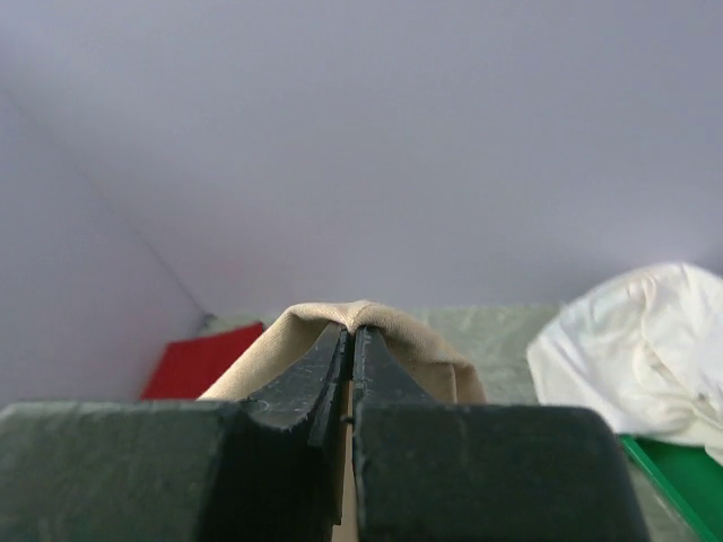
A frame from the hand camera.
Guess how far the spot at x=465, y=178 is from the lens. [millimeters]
634 millimeters

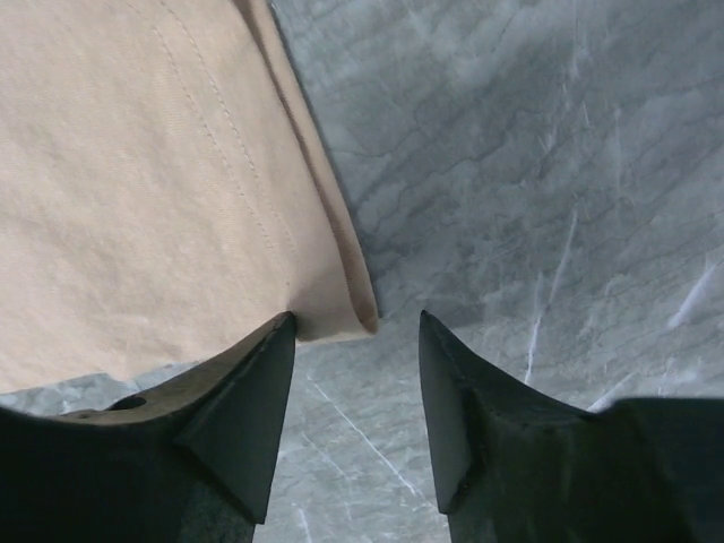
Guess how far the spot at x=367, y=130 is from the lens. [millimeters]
118 millimeters

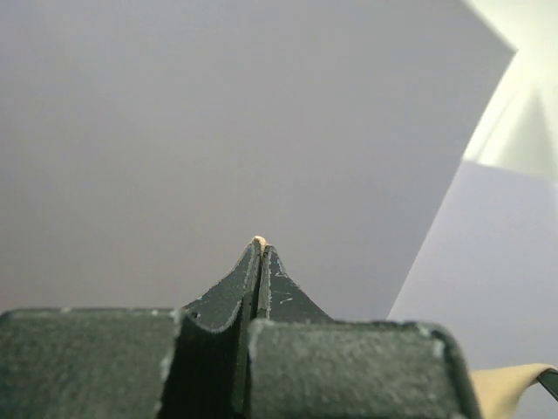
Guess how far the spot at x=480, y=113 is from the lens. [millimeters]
977 millimeters

